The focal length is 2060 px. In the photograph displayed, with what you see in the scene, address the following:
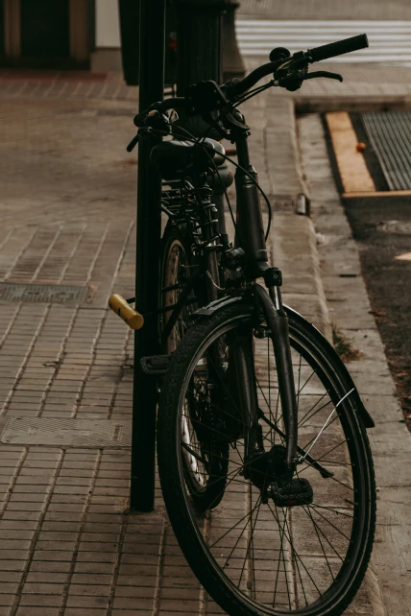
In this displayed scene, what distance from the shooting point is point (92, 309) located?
10277 millimetres

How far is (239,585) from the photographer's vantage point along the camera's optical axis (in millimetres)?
5799

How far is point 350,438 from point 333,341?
4.65m

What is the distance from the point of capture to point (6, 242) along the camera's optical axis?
40.9ft

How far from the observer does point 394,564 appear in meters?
6.94

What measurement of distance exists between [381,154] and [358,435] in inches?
513

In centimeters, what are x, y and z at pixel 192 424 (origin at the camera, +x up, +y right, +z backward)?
(-35, -4, -618)

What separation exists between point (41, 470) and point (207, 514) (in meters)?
0.80

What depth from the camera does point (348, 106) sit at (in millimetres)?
21909

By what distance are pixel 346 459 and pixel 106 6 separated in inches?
634

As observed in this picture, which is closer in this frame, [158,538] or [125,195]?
[158,538]

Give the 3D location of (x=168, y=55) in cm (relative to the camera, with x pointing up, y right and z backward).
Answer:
(168, -25, -1367)

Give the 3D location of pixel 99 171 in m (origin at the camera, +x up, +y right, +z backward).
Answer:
(1.07, -0.83, -16.13)

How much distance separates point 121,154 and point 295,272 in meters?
5.68

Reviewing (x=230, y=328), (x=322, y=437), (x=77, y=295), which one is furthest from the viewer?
(x=77, y=295)

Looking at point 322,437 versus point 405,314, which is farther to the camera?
point 405,314

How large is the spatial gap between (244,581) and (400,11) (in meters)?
29.6

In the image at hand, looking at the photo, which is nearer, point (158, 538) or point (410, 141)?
point (158, 538)

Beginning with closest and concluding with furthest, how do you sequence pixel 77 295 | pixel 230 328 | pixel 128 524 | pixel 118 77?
pixel 230 328 < pixel 128 524 < pixel 77 295 < pixel 118 77

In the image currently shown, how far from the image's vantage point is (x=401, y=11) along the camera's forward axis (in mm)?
34764

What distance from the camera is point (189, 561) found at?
17.0 feet

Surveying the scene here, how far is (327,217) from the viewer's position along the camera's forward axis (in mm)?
15452

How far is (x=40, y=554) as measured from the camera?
20.0ft
